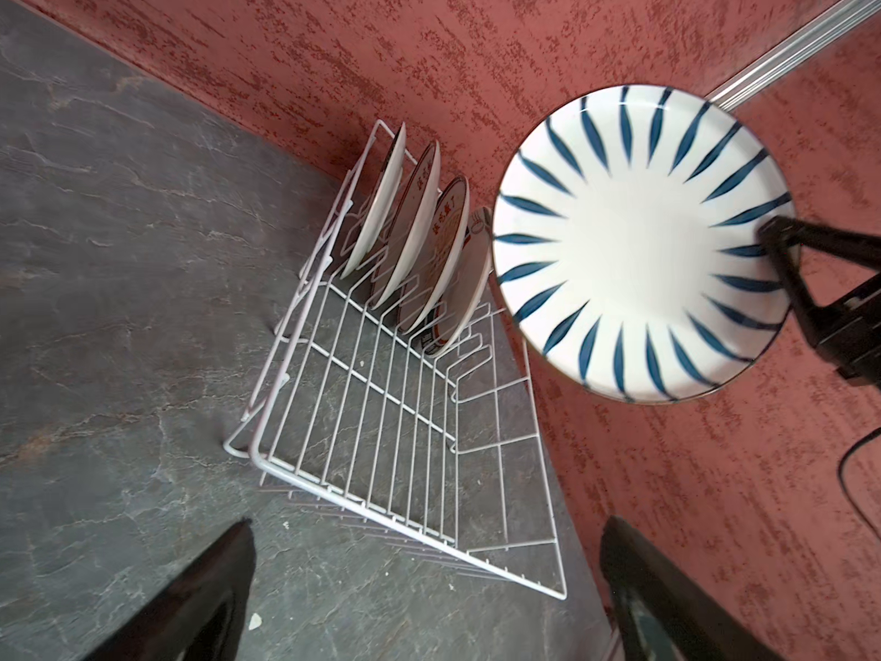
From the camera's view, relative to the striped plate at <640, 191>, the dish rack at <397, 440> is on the left.
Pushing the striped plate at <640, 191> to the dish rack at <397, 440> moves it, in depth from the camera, farther
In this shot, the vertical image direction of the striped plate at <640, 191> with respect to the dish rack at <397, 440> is up.
